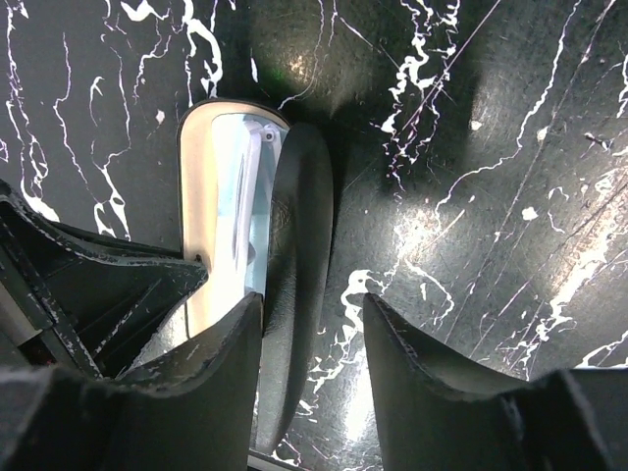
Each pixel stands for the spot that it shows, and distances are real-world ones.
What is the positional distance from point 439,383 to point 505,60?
138 millimetres

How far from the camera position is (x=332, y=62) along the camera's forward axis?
0.17 meters

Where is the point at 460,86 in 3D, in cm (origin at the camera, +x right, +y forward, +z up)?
(5.9, 15.9, 6.4)

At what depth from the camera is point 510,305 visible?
19.9 cm

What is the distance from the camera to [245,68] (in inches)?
7.01

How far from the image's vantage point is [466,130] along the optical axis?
16.6 centimetres

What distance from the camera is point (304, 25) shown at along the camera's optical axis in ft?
0.54

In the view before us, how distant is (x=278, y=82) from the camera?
0.18 m

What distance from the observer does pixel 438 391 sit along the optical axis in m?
0.06

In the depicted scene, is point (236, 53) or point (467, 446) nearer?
point (467, 446)

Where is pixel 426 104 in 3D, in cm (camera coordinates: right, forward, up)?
(4.7, 16.6, 5.9)

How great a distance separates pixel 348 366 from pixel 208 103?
17.6 centimetres

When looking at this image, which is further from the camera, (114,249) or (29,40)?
(29,40)

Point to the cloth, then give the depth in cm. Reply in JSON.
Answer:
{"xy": [240, 186], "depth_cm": 18.9}

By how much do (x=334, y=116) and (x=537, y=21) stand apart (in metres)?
0.09

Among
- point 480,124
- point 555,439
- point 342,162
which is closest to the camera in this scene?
point 555,439

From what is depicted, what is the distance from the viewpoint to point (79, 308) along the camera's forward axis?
153mm

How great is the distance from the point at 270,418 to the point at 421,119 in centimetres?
14.6
